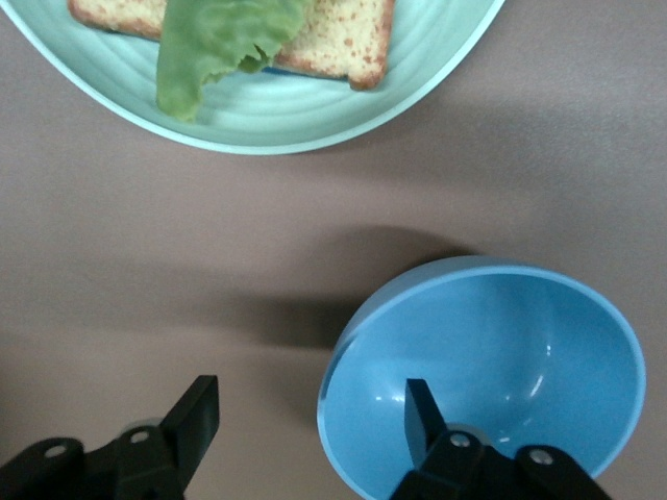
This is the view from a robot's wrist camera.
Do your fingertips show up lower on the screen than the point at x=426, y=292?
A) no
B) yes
B) yes

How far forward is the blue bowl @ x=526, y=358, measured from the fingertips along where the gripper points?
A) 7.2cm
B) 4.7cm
B) 4.7cm

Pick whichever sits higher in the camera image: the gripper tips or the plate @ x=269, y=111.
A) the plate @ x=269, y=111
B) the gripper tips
A) the plate @ x=269, y=111

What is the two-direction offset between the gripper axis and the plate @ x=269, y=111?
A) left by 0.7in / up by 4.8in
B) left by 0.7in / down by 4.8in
A) left by 0.7in / up by 4.8in

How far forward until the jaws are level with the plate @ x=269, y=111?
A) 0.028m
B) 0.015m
B) 0.015m

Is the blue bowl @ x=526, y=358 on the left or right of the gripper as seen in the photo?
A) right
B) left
A) right

